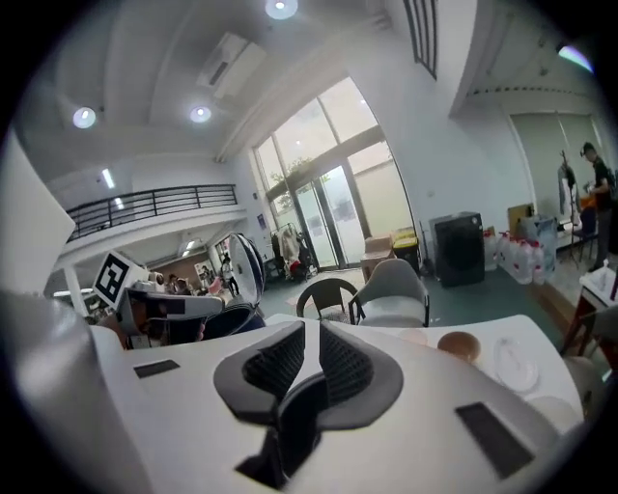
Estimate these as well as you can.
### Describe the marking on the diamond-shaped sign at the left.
Black-and-white square marker pattern

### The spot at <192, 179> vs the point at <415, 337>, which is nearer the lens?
point at <415, 337>

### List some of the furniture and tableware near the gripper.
White table, chairs, brown bowl, pale plate

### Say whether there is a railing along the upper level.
Yes, a dark railing

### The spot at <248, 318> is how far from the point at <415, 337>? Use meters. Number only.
0.50

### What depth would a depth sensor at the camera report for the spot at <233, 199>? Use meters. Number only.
5.16

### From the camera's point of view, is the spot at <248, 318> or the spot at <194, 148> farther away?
spot at <194, 148>

